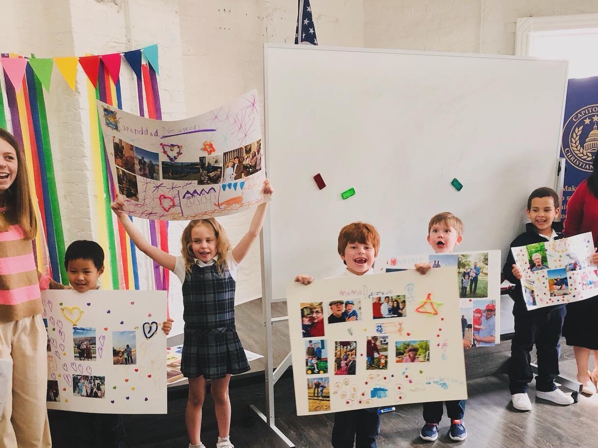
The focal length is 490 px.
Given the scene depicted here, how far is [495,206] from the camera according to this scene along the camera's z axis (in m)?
2.58

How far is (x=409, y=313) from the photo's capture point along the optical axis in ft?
5.75

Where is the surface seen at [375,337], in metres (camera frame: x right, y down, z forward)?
(0.27, 0.41, 1.74)

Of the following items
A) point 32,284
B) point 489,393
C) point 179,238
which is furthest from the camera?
point 179,238

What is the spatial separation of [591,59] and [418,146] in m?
2.72

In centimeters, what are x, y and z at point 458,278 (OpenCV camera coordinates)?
(72, 24, 218)

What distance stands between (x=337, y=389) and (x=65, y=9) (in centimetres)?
242

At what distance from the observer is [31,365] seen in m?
1.68

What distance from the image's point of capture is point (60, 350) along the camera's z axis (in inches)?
69.4

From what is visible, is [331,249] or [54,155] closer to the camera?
[331,249]

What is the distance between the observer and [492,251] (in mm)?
2155

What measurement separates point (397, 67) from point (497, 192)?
873 millimetres

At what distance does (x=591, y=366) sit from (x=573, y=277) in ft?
3.26

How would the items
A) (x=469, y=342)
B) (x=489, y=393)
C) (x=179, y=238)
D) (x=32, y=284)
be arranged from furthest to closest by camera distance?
(x=179, y=238)
(x=489, y=393)
(x=469, y=342)
(x=32, y=284)

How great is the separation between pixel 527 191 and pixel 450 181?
1.73 ft

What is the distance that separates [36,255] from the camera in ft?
8.56

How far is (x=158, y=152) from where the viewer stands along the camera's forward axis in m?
1.62

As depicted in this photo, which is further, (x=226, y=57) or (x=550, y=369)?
(x=226, y=57)

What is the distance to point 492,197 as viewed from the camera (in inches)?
101

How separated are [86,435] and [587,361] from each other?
255cm

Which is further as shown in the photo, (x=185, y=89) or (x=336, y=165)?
(x=185, y=89)

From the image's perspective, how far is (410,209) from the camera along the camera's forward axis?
94.4 inches

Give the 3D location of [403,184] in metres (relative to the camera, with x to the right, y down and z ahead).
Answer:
(0.51, -0.20, 2.38)
